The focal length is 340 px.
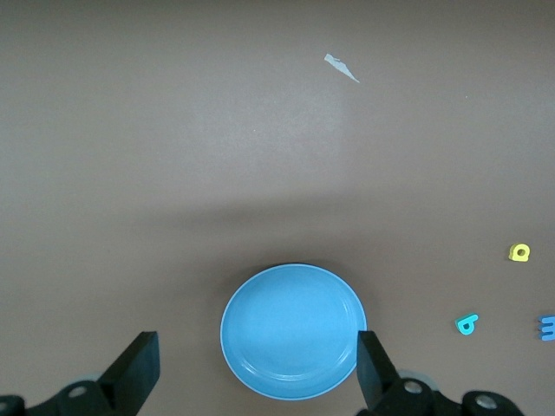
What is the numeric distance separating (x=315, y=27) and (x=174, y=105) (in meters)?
0.202

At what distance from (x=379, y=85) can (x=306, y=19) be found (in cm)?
12.3

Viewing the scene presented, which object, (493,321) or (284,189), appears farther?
(493,321)

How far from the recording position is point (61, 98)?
41.7 centimetres

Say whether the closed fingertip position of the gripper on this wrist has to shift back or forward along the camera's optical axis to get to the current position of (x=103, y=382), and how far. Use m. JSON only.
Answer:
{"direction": "back", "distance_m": 0.051}

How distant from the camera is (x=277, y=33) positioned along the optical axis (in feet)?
1.368

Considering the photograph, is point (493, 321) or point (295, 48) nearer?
point (295, 48)

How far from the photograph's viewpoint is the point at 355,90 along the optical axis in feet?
1.416

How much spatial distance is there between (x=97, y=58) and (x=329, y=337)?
1.561 ft

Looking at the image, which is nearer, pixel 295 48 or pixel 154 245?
pixel 295 48

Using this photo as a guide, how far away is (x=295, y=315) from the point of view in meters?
0.468

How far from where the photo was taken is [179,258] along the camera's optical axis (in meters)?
0.454

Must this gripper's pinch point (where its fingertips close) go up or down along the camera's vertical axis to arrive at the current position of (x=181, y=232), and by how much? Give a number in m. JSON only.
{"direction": "up", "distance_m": 0.034}

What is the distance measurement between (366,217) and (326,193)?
64 mm

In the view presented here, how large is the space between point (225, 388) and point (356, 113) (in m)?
0.428

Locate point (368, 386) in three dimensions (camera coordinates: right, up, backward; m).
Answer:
(0.035, -0.069, -0.132)

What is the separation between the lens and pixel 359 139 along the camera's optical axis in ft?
1.446

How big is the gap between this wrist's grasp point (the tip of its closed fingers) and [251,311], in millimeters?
309

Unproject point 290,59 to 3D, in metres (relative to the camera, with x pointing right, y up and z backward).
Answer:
(0.014, 0.193, -0.422)

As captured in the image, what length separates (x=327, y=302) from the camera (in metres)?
0.466

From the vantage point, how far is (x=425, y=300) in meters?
0.477

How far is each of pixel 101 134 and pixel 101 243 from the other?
0.142 meters

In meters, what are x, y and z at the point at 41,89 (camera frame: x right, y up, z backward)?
(-0.298, 0.152, -0.415)

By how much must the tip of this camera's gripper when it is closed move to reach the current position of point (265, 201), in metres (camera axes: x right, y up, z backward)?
(-0.009, 0.076, -0.283)

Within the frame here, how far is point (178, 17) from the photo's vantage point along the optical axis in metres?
0.409
